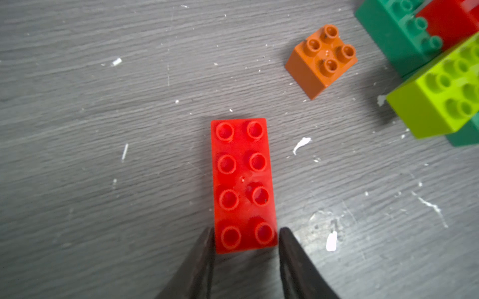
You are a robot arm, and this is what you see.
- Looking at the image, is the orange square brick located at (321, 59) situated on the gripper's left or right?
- Confirmed: right.
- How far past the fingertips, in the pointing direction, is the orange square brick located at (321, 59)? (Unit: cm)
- Roughly 5.6 centimeters.
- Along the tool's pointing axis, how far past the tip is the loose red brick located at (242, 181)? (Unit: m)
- About 0.006 meters along the axis.
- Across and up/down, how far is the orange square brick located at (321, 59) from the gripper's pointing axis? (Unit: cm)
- Shift 4.9 centimeters to the right and 8.5 centimeters up.
